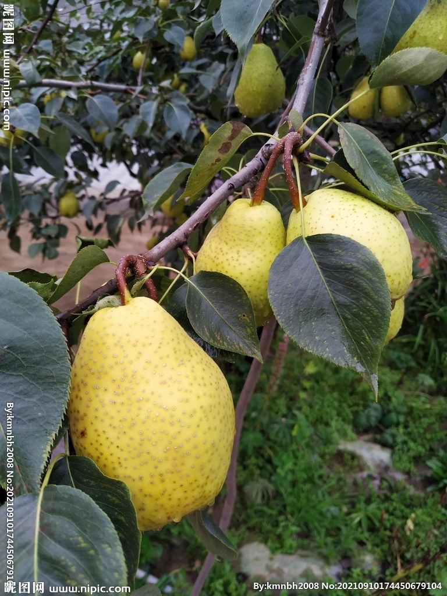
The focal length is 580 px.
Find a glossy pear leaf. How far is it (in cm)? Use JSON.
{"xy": [332, 300], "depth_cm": 31.4}
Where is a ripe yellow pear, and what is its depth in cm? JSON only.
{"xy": [151, 410], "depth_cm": 29.5}
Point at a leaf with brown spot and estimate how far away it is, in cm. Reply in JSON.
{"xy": [215, 157], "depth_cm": 34.6}
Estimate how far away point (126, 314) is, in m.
0.318
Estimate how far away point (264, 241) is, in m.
0.375
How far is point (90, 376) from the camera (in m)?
0.310
